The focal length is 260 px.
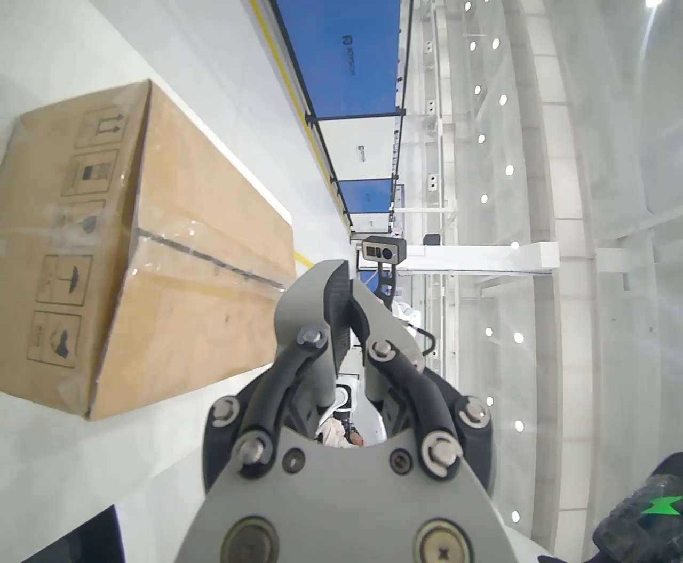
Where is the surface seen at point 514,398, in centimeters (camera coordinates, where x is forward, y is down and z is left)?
(583.0, 275.6, -388.0)

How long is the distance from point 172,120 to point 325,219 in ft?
13.02

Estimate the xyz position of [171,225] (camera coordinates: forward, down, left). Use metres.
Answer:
(0.197, -0.045, 0.141)

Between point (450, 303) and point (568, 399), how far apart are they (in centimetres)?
348.1

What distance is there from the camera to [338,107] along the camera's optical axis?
9.172 feet

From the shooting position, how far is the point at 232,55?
1.53 meters

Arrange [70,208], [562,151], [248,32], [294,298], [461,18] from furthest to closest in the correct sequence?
[461,18] > [562,151] > [248,32] > [70,208] > [294,298]

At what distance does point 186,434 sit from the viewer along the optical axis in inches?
16.93

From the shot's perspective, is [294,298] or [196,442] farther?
[196,442]

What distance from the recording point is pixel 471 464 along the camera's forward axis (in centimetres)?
5.8

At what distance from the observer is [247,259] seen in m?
0.31

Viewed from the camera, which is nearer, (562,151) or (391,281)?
(391,281)

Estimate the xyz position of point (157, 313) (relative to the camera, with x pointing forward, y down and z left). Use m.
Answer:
(0.186, 0.024, 0.144)

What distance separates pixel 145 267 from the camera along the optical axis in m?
0.18

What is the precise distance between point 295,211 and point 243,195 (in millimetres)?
2606

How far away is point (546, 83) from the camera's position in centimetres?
488.2

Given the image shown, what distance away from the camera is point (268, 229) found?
0.37 meters

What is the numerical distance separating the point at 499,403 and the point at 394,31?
7373 mm

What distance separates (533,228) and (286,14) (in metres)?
6.24

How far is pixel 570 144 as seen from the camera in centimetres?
481.1

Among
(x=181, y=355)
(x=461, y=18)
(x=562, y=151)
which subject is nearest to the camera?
(x=181, y=355)

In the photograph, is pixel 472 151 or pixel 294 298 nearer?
pixel 294 298

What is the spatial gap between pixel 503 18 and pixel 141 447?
9.19m
